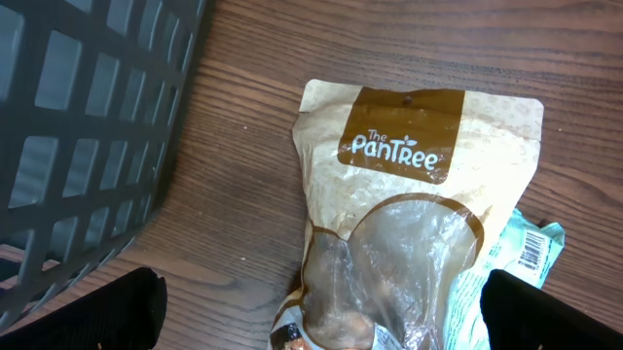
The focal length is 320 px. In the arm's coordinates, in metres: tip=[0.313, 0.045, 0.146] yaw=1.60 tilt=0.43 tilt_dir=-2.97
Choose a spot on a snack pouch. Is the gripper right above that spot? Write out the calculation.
Snack pouch: pixel (421, 157)
Spot straight below the gripper: (322, 222)
Gap right in the image ~ 0.060 m
Gap up in the image ~ 0.043 m
Image right, in the arm's axes = (cos(yaw), sin(yaw)) = (cos(1.60), sin(1.60)) = (-0.029, 1.000)
Image up, in the arm's axes = (-sin(yaw), cos(yaw)) = (-1.000, -0.029)
Move = gap right * image right + gap up * image up = 0.060 * (-0.029, 1.000) + 0.043 * (-1.000, -0.029) = (-0.045, 0.059) m
Target = tip + move = (0.313, 0.045) + (-0.045, 0.059) = (0.268, 0.104) m
Distance to move = sqrt((-0.045)**2 + 0.059**2) = 0.074 m
Lined up (within 0.02 m)? 0.074 >= 0.02, so no
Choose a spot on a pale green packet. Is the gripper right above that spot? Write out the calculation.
Pale green packet: pixel (527, 249)
Spot straight below the gripper: (322, 222)
Gap right in the image ~ 0.141 m
Gap up in the image ~ -0.019 m
Image right, in the arm's axes = (cos(yaw), sin(yaw)) = (cos(1.60), sin(1.60)) = (-0.029, 1.000)
Image up, in the arm's axes = (-sin(yaw), cos(yaw)) = (-1.000, -0.029)
Move = gap right * image right + gap up * image up = 0.141 * (-0.029, 1.000) + (-0.019) * (-1.000, -0.029) = (0.015, 0.142) m
Target = tip + move = (0.313, 0.045) + (0.015, 0.142) = (0.328, 0.187) m
Distance to move = sqrt(0.015**2 + 0.142**2) = 0.143 m
Lined up (within 0.02 m)? 0.143 >= 0.02, so no
